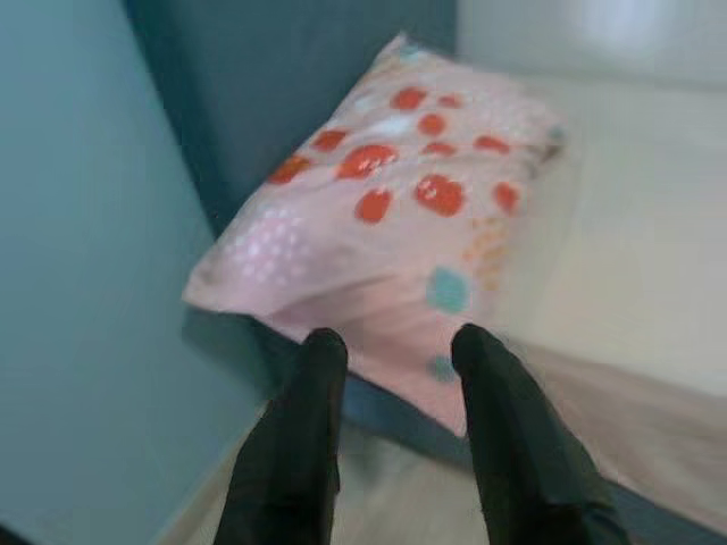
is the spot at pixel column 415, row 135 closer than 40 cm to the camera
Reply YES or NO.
NO.
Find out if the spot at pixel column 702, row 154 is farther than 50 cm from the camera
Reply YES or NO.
YES.
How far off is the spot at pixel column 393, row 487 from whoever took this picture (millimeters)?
875 mm.
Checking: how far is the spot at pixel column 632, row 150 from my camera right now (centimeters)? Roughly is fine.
88 cm.
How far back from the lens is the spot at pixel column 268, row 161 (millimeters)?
649 mm.
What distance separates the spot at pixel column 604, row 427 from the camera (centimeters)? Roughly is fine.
57 cm.
